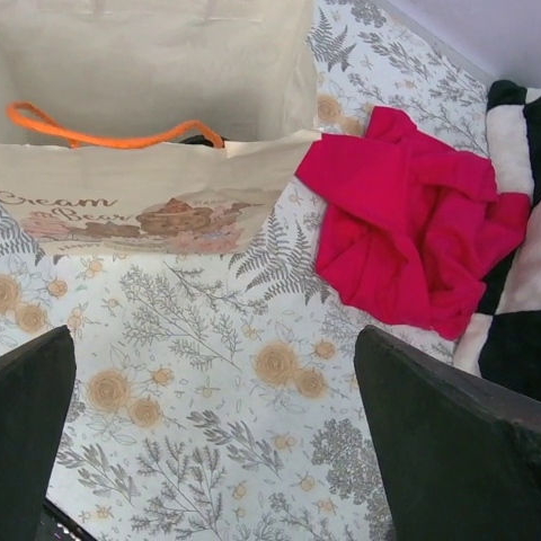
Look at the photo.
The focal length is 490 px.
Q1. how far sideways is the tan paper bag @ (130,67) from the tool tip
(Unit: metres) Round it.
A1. It's 0.07 metres left.

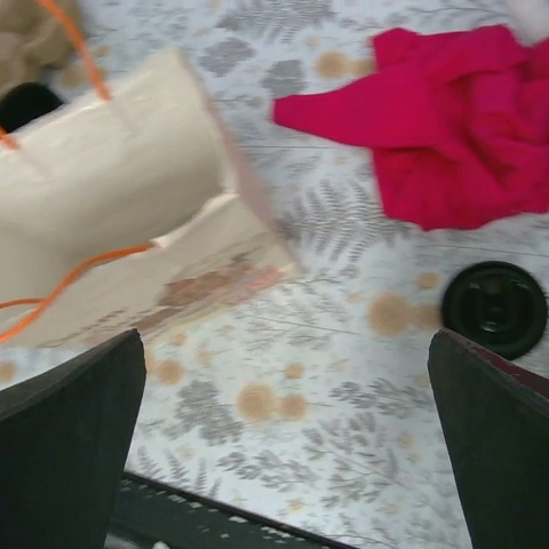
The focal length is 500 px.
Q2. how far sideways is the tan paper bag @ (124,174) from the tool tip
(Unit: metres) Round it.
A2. It's 0.14 metres left.

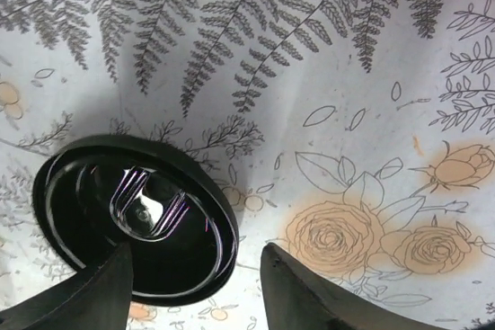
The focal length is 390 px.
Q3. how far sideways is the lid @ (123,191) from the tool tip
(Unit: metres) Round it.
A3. It's 0.03 metres left.

